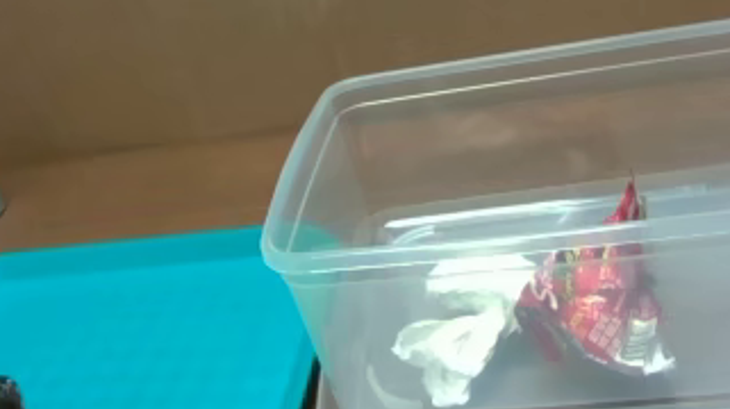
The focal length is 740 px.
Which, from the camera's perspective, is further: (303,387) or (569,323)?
(303,387)

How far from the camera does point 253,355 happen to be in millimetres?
401

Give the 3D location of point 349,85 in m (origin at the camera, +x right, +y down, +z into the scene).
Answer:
(-0.009, -0.070, 0.427)

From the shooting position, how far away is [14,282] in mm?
524

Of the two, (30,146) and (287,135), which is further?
(30,146)

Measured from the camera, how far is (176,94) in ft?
2.17

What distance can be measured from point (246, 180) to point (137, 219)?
3.48 inches

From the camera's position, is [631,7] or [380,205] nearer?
[380,205]

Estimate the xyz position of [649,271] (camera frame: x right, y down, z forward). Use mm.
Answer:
(103, 24, 267)

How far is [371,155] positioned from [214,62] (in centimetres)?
24.9

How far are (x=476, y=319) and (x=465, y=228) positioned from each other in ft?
0.55

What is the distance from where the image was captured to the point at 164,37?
632 millimetres

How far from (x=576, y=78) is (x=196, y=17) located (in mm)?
342

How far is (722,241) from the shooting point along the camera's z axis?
0.833ft

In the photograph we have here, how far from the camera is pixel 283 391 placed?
1.229 ft

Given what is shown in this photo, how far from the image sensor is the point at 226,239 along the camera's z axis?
1.599 ft

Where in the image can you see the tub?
(703, 198)

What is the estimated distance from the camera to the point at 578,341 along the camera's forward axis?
0.972 ft
